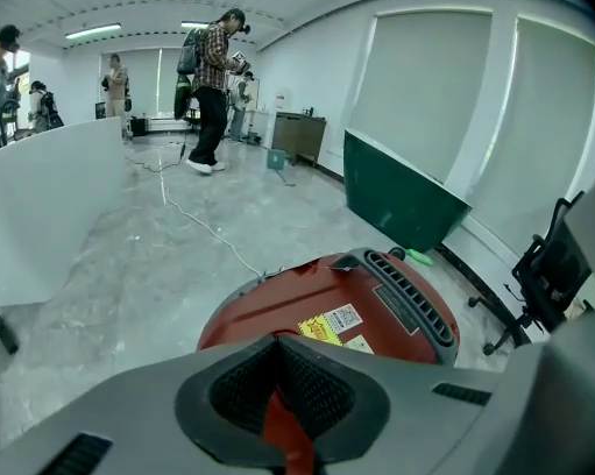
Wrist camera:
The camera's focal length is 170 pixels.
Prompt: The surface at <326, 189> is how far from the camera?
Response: 206.1 centimeters.

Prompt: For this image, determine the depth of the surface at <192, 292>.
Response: 54.9 centimeters.

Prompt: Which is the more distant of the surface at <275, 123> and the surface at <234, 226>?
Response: The surface at <275, 123>.

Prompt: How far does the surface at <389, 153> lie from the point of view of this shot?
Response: 172.9 centimeters.

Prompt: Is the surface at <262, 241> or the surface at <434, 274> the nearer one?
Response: The surface at <262, 241>.

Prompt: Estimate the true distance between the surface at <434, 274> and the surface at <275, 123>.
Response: 316.0 centimeters.

